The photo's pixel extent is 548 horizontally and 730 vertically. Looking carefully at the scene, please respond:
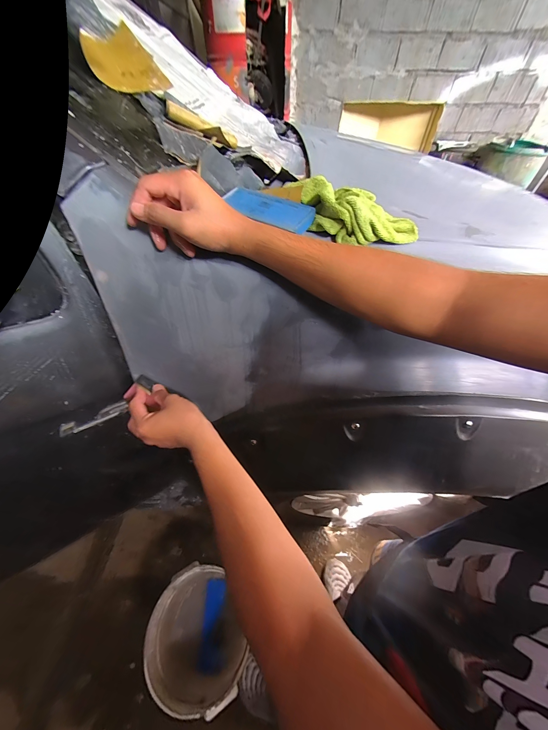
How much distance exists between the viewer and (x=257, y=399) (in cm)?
43.6

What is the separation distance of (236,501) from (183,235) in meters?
0.301

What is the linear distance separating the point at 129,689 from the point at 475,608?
134.9 cm

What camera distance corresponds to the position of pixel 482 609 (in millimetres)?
191

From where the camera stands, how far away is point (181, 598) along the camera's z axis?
3.141ft

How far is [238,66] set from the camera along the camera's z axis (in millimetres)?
1888

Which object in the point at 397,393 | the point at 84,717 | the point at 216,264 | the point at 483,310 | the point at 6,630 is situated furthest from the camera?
the point at 6,630

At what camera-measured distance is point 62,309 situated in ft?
1.146

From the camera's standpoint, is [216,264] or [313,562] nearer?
[216,264]

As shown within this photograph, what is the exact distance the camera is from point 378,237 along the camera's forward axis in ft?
1.245

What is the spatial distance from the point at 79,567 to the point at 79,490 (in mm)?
917

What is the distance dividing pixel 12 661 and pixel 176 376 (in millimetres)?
1392

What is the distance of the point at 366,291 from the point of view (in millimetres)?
266

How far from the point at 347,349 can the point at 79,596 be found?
1.461 m

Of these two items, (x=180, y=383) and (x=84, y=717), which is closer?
(x=180, y=383)

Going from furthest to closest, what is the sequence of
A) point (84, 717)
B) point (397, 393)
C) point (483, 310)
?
point (84, 717) → point (397, 393) → point (483, 310)

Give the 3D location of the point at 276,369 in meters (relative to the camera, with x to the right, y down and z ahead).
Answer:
(0.004, 0.008, 0.411)

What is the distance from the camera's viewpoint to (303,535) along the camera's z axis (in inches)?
45.66

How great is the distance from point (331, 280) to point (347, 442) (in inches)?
10.99

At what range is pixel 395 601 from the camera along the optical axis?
28.0cm

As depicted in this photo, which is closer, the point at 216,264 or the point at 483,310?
the point at 483,310

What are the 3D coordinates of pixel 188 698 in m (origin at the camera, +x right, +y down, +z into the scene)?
(-0.244, 0.957, 0.718)

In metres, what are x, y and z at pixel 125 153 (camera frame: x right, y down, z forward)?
(-0.203, -0.289, 0.342)
